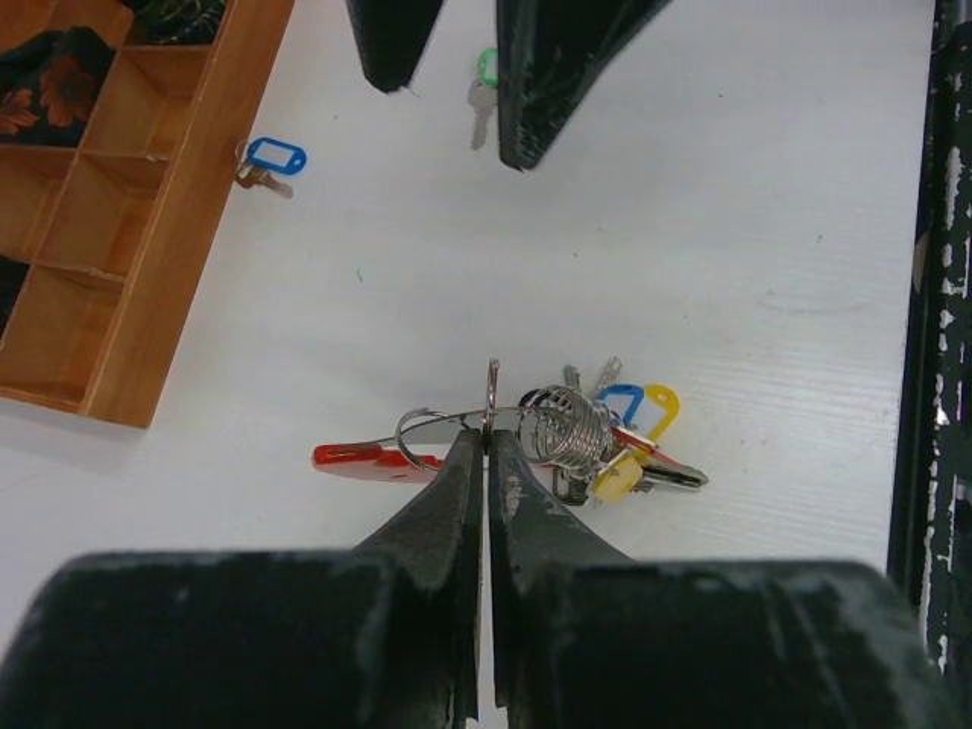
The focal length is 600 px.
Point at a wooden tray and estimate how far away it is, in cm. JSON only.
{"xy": [113, 219], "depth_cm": 42.7}
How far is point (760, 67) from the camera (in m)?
0.346
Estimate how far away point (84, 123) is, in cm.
40.8
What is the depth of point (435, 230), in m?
0.371
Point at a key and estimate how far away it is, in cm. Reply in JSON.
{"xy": [483, 97], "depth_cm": 38.7}
